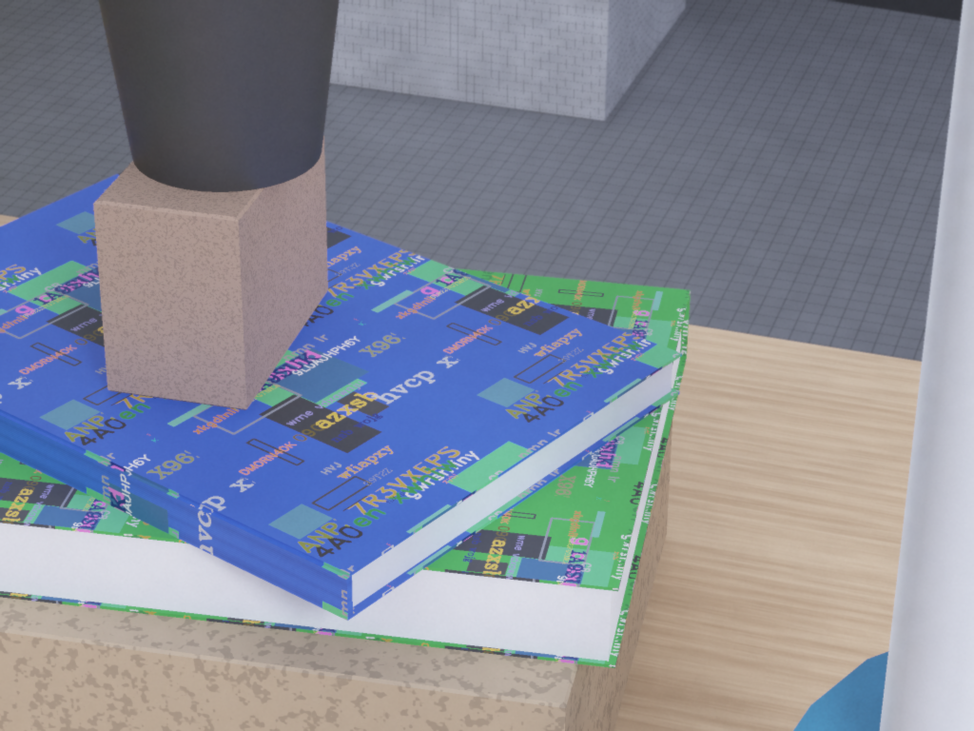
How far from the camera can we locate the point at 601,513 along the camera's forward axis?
66.1 centimetres

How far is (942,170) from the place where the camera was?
3.268 metres

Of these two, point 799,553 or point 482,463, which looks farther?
point 799,553

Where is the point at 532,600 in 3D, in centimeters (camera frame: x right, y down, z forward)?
(1.2, 6.1, 63.8)

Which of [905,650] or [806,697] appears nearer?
[905,650]

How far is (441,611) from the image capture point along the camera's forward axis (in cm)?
64.5

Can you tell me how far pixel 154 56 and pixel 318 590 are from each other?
5.79 inches

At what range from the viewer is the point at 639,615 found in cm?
78.3

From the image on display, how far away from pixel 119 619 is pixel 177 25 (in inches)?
6.29

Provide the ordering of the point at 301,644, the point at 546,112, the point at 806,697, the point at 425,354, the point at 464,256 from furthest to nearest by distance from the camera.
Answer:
the point at 546,112 > the point at 464,256 > the point at 806,697 > the point at 425,354 > the point at 301,644

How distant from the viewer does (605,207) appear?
3162 millimetres

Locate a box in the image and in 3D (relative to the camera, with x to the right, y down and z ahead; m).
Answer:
(206,284), at (-0.076, -0.022, 0.662)

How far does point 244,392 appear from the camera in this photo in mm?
676

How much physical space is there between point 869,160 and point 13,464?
2712 mm

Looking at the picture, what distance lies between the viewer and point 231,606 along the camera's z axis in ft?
2.156

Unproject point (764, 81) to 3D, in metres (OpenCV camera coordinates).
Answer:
(0.400, -0.410, 3.532)

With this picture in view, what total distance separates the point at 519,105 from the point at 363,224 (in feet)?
1.363

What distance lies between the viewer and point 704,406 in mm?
918
